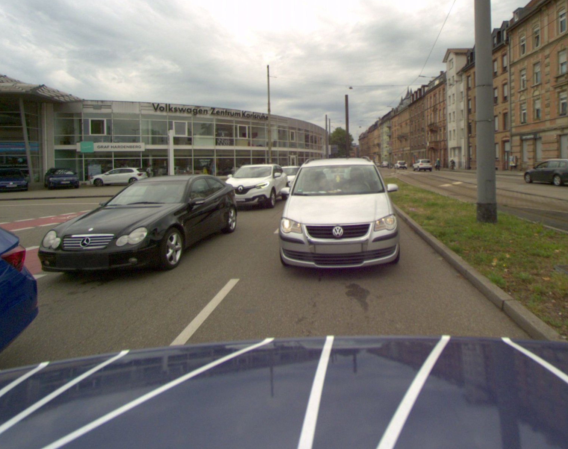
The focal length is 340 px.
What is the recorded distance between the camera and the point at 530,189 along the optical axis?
51.9 ft

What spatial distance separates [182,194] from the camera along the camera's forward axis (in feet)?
22.9

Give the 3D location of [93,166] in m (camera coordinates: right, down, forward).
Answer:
(-16.19, -5.27, 31.74)

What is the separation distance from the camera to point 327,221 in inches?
183

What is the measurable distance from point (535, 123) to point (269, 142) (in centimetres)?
2723

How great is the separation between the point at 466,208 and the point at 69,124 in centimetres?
3422

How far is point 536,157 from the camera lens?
29.6 m

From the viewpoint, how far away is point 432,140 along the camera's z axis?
61.3 metres

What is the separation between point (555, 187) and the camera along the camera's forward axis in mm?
16725

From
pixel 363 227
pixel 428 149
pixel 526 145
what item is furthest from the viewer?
pixel 428 149

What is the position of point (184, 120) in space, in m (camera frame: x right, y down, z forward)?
(-9.58, -10.29, 34.00)

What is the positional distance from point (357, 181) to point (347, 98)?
52478mm

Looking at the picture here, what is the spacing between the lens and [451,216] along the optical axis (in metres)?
8.79

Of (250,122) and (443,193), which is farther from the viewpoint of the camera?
(250,122)

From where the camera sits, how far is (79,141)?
31.9m

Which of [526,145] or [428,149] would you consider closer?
[526,145]

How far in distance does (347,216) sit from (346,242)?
389 mm

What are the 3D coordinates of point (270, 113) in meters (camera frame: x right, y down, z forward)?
(-1.33, -12.38, 37.35)

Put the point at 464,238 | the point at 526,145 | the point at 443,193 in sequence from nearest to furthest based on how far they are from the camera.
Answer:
the point at 464,238, the point at 443,193, the point at 526,145

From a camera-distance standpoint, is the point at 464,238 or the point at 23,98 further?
the point at 23,98

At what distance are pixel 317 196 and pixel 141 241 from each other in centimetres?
293

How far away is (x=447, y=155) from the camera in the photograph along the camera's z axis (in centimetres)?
5299

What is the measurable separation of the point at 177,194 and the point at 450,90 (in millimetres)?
53855
